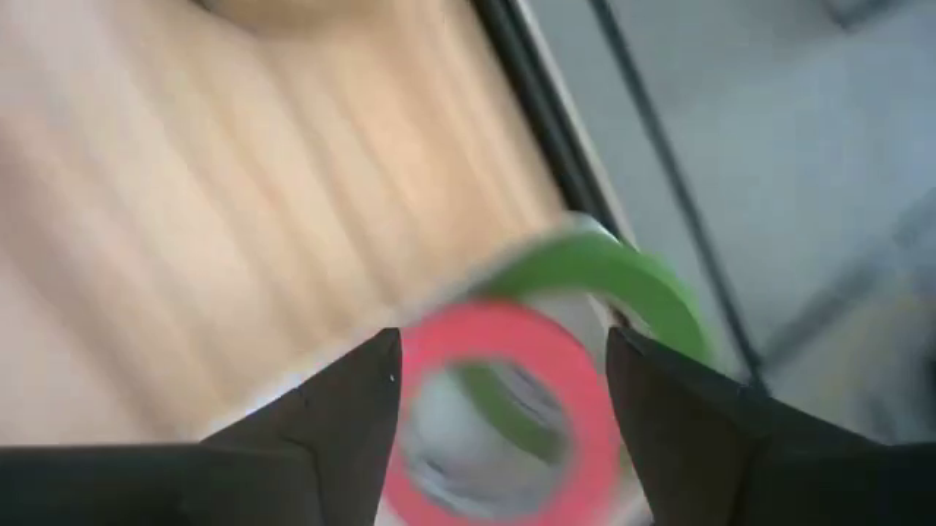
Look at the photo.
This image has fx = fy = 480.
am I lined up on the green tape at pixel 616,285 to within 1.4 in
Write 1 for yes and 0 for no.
0
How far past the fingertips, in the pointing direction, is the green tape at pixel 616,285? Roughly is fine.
I'd say 4 in.
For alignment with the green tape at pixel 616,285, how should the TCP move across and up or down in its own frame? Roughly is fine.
Shift 2 in to the right and 1 in down.
